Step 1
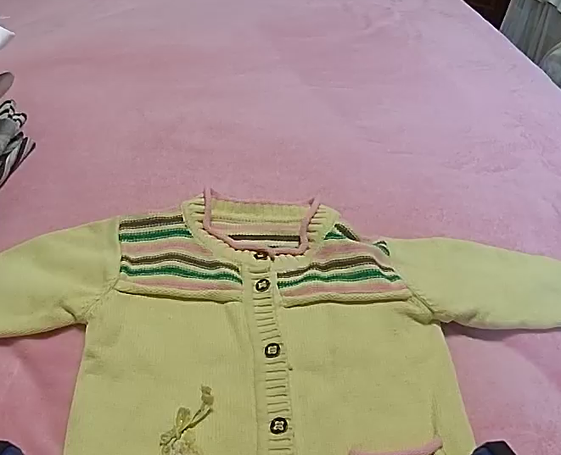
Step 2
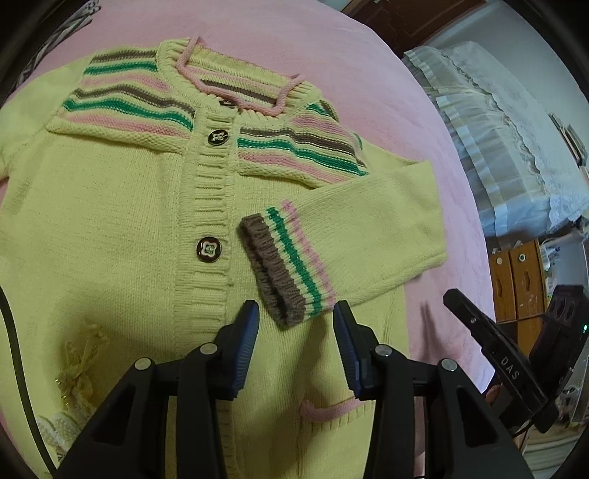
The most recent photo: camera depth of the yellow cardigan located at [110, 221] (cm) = 8.2
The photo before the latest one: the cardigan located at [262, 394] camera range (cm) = 37.4
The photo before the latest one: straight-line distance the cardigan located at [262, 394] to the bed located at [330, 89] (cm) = 54.7
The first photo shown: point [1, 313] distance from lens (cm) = 41.4
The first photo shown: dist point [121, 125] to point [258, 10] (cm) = 58.5
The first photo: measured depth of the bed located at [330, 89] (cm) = 79.2
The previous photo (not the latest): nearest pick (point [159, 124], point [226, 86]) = point [159, 124]
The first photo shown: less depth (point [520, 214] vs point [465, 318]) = point [465, 318]
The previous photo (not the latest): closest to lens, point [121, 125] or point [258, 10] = point [121, 125]
